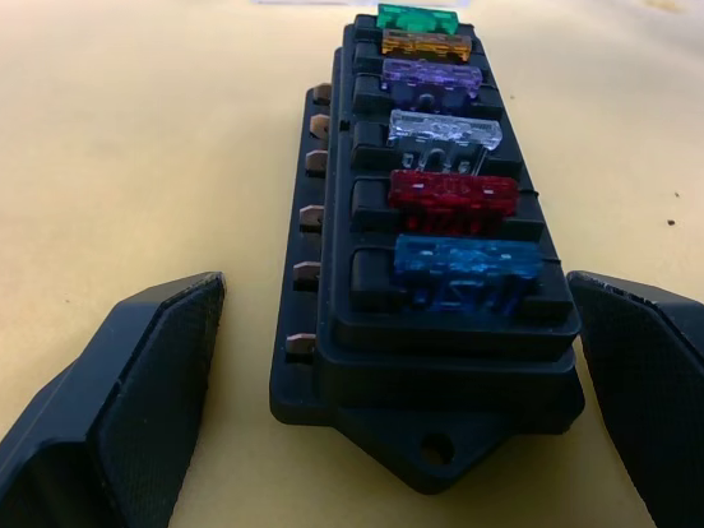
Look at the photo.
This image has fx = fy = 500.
Which has the lower depth value, the spot at (61, 297) or the spot at (616, 384)? the spot at (616, 384)
Which has the lower depth value, the small fuses at (445, 188) or the spot at (418, 55)? the small fuses at (445, 188)
Which has the lower depth value, the spot at (373, 126) or the spot at (373, 357)? the spot at (373, 357)
For this image, determine the depth of the spot at (3, 361). 94 millimetres, roughly.
Distance of the spot at (14, 352) from the lens? Depth: 96 millimetres.
Please compute the straight-line distance between the small fuses at (445, 188) and the spot at (616, 384). About 43 millimetres, straight-line.
How far is the spot at (373, 126) located from the spot at (373, 357)? Estimated: 50 millimetres.
